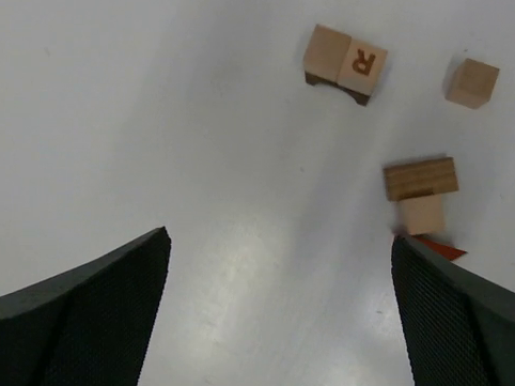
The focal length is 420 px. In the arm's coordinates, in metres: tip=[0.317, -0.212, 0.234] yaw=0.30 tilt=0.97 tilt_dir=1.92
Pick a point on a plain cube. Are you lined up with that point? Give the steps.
Plain cube: at (474, 78)
Going straight down, the gripper lands at: (307, 231)
Offset right in the image ~ 0.140 m
Offset up in the image ~ 0.129 m
Image right, in the arm's axes = (cos(yaw), sin(yaw)) = (cos(0.30), sin(0.30)) = (0.955, 0.296)
Image up, in the arm's axes = (-sin(yaw), cos(yaw)) = (-0.296, 0.955)
Move = offset right * image right + offset up * image up = 0.140 * (0.955, 0.296) + 0.129 * (-0.296, 0.955) = (0.096, 0.165) m
New position = tip + move = (0.317, -0.212) + (0.096, 0.165) = (0.413, -0.047) m
Length of the move = sqrt(0.096**2 + 0.165**2) = 0.191 m
Lined up (within 0.02 m)? 0.191 >= 0.02, so no
